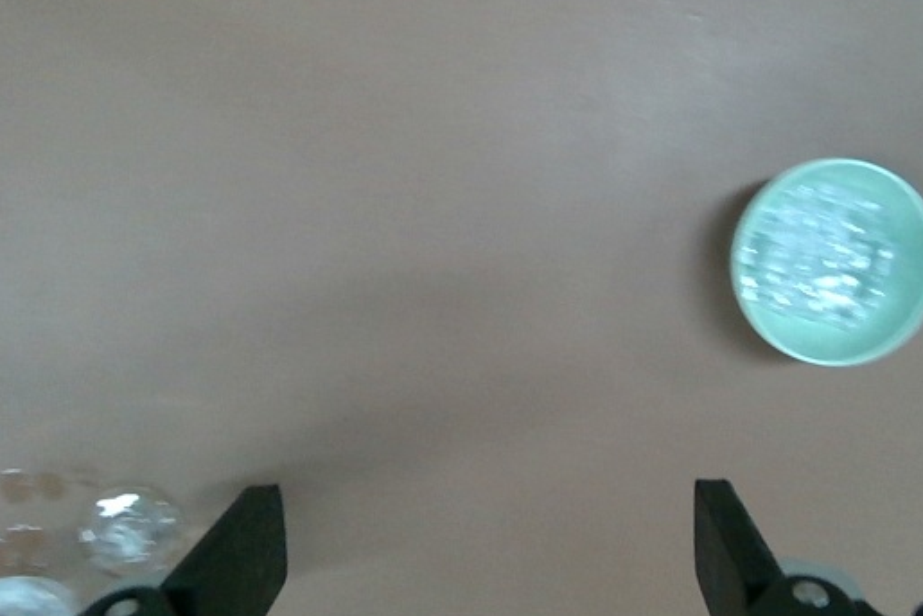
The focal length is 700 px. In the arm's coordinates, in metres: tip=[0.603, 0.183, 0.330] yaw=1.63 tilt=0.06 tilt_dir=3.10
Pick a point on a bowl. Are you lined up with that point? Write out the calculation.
Bowl: pixel (837, 248)
Spot straight below the gripper: (513, 301)
Gap right in the picture ≈ 0.224 m
Gap up in the picture ≈ 0.036 m
Picture right, in the arm's axes = (cos(yaw), sin(yaw)) = (cos(1.63), sin(1.63)) = (-0.059, 0.998)
Picture up, in the arm's axes = (-sin(yaw), cos(yaw)) = (-0.998, -0.059)
Move = gap right · picture right + gap up · picture up = 0.224 · (-0.059, 0.998) + 0.036 · (-0.998, -0.059) = (-0.049, 0.221) m
Goal = tip + move = (0.603, 0.183) + (-0.049, 0.221) = (0.554, 0.404) m
Distance to move = √((-0.049)² + 0.221²) = 0.226 m
Lined up (within 0.02 m)? 0.226 ≥ 0.02, so no
